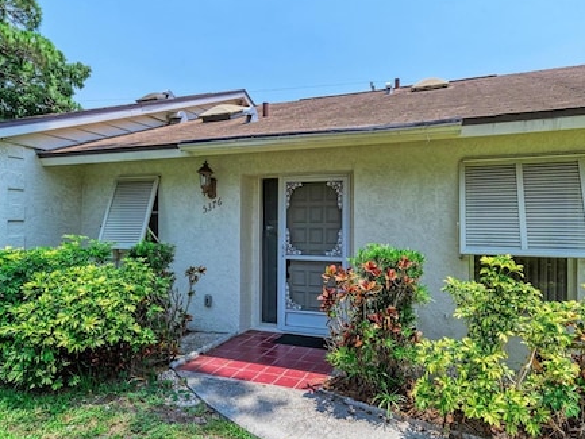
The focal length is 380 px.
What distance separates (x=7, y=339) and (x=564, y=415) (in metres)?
5.47

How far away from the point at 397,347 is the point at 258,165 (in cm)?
360

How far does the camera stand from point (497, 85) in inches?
279

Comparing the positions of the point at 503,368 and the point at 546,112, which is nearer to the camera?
the point at 503,368

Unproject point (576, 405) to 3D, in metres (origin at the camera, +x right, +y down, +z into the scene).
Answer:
(2.24, 1.46, 2.83)

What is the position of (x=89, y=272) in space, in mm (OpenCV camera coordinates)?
(-2355, 619, 4590)

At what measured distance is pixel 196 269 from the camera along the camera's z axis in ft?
19.1

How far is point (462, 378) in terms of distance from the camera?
3165 mm

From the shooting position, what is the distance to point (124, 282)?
4.64m

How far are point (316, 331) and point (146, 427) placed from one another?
3.15 m

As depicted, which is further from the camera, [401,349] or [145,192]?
[145,192]

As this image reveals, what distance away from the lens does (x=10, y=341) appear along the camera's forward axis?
424cm

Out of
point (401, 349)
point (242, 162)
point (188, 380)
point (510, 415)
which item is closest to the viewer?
point (510, 415)

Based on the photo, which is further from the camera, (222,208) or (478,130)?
(222,208)

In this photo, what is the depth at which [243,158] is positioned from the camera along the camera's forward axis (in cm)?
621

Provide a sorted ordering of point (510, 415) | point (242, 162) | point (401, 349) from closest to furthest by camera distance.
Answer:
point (510, 415) → point (401, 349) → point (242, 162)

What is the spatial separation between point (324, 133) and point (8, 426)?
14.5 ft

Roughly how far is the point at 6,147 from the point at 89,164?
4.02 feet

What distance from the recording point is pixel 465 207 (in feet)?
15.7

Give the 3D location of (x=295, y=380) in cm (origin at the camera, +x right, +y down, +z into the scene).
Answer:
(5, 192, 451)

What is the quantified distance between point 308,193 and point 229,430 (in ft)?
12.2

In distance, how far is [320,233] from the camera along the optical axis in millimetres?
6109

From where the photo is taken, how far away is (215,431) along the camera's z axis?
11.2 ft
